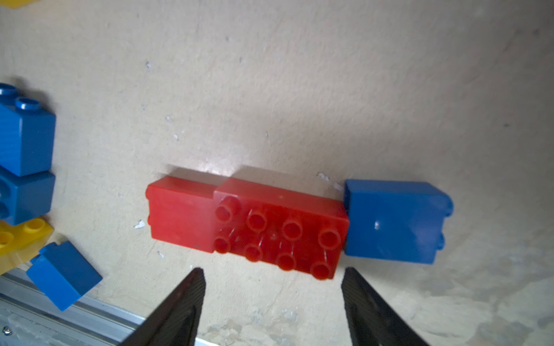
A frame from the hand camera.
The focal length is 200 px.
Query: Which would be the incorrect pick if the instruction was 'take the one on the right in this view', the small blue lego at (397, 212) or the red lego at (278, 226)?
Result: the red lego
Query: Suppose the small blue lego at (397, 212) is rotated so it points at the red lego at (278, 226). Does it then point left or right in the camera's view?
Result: left
